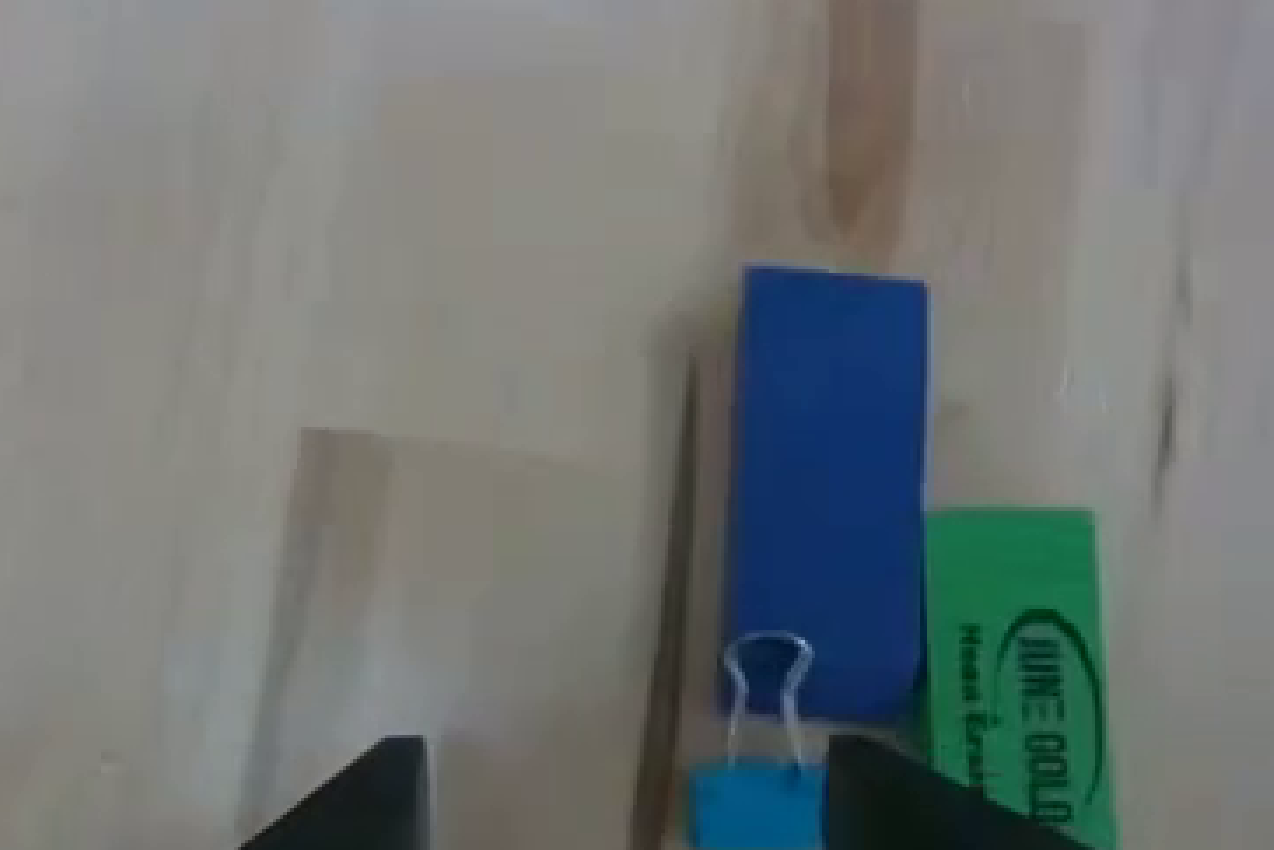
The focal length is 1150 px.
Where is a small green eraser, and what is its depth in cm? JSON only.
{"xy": [1013, 732], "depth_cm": 12.1}
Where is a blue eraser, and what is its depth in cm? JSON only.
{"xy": [834, 344], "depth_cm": 12.7}
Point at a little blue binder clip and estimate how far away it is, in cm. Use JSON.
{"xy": [754, 799], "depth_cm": 12.1}
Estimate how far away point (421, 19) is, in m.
0.138
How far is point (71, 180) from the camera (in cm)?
13.6
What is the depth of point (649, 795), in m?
0.126
